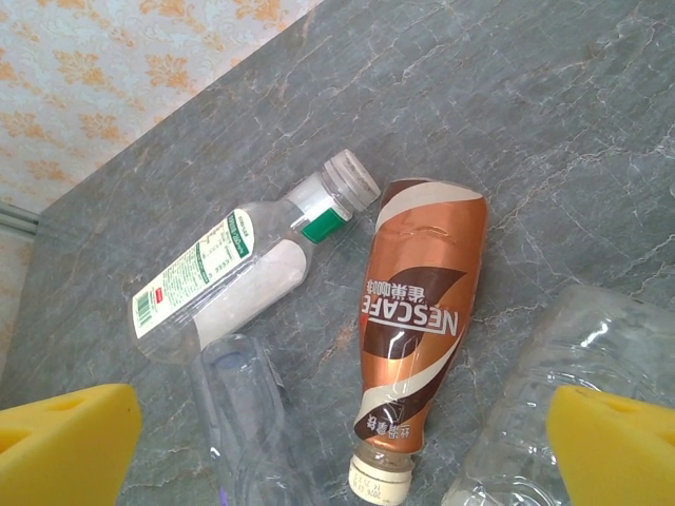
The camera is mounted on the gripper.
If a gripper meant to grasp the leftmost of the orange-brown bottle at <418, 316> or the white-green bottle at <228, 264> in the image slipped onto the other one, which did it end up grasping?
the orange-brown bottle
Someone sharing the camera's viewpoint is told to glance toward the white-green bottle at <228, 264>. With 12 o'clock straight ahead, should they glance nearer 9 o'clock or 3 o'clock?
9 o'clock
